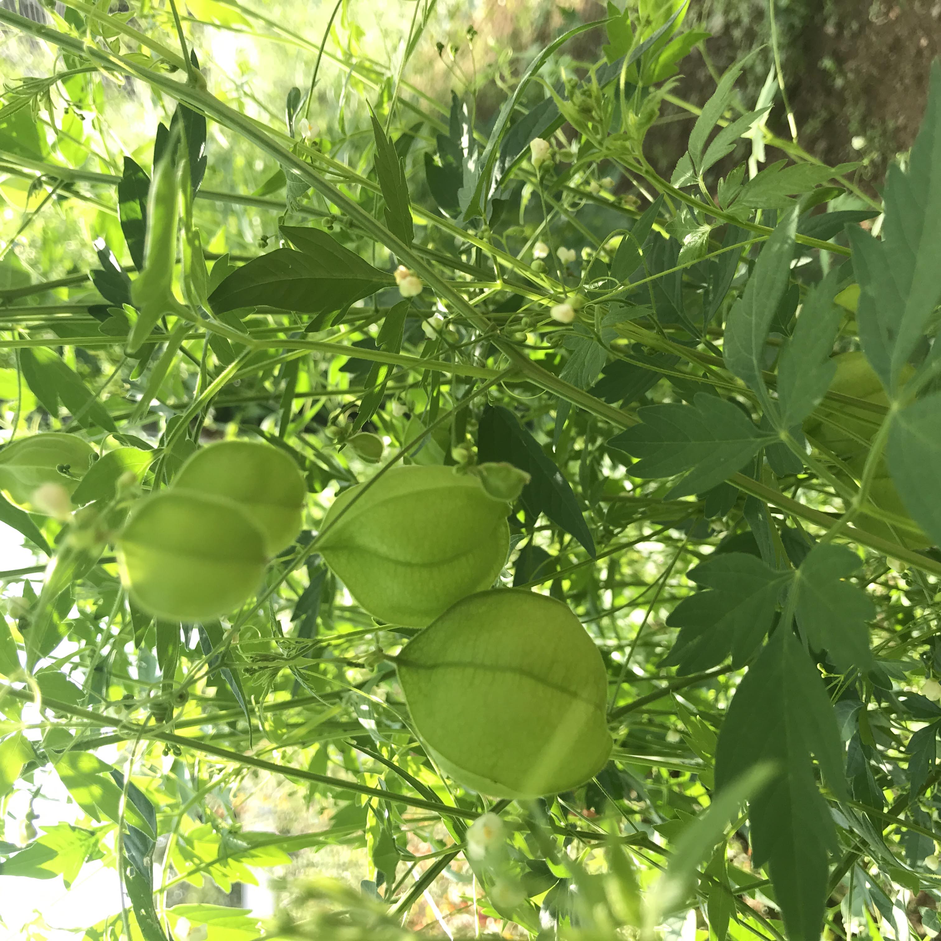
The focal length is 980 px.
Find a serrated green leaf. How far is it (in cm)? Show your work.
Location: (758, 307)
Edge pixels: (738, 376), (788, 213)
Apparent size = sqrt((788 - 738)^2 + (376 - 213)^2) = 170 px
True size: about 2.4 cm
Distance from the camera = focal length * true size / apparent size = 980 * 2.4 / 170 = 13.8 cm
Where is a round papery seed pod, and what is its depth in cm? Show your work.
Location: (509, 695)
Edge pixels: (437, 618), (588, 778)
Apparent size = sqrt((588 - 437)^2 + (778 - 618)^2) = 220 px
True size: about 3.2 cm
Distance from the camera = focal length * true size / apparent size = 980 * 3.2 / 220 = 14.3 cm
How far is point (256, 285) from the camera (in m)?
0.16
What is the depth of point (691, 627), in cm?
14.3
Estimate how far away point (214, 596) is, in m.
0.12
